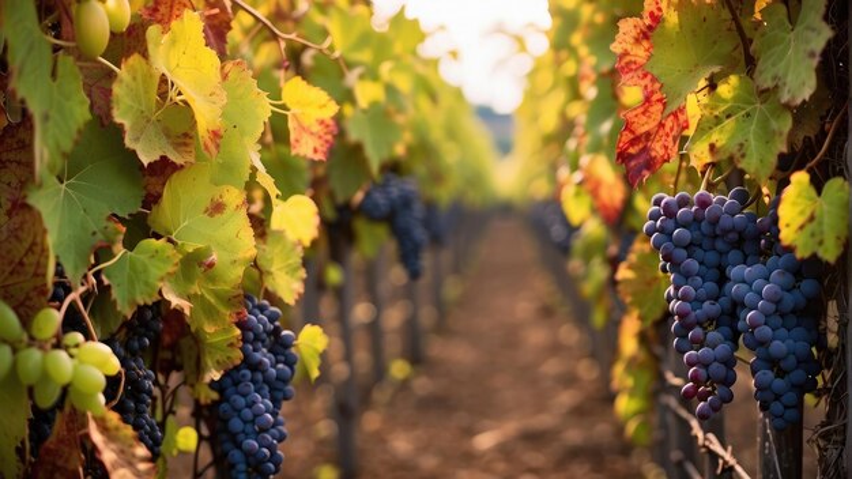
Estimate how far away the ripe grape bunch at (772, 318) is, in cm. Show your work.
Edges: (770, 209), (783, 429)
Physical size ~ 14.2 cm
Apparent size = sqrt((783 - 770)**2 + (429 - 209)**2) = 220 px
Focal length ~ 1640 px
Distance = focal length * physical size / apparent size = 1640 * 14.2 / 220 = 105.9 cm
